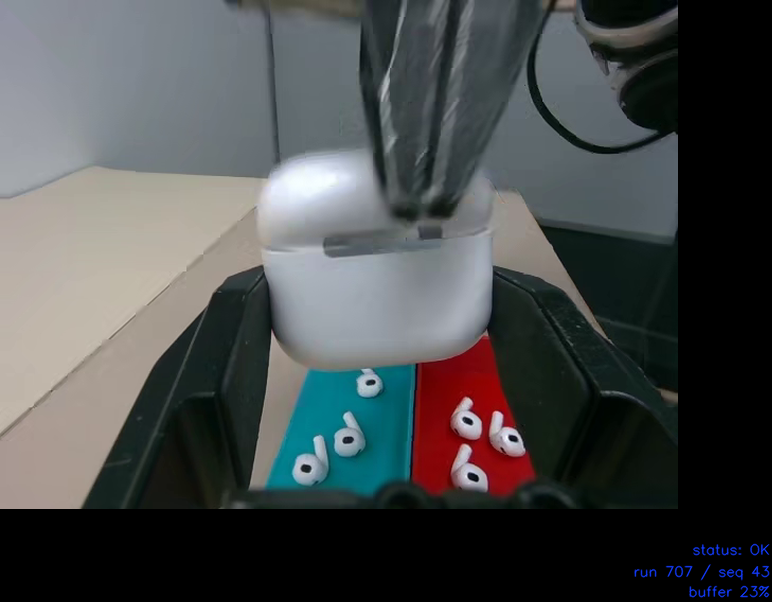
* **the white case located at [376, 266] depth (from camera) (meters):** 0.085
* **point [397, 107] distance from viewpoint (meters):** 0.060
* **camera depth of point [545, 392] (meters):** 0.069
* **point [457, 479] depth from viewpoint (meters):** 0.208
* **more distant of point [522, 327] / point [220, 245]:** point [220, 245]
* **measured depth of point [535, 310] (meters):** 0.074
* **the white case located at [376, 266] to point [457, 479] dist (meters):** 0.173
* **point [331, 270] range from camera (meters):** 0.086
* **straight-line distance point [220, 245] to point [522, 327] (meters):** 0.469
